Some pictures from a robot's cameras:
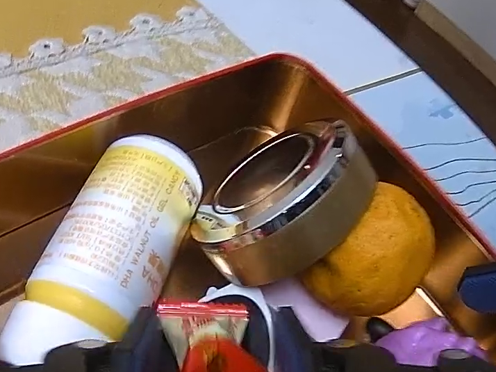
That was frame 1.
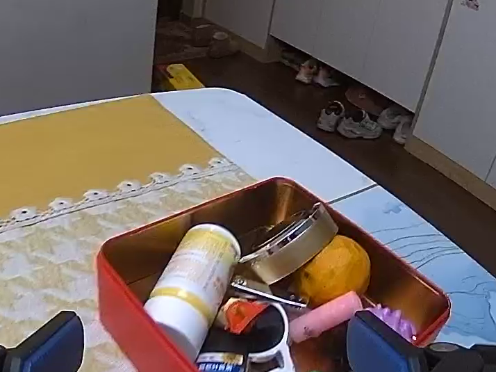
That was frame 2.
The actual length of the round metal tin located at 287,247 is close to 7 cm.
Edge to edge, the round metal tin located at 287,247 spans 3 cm.
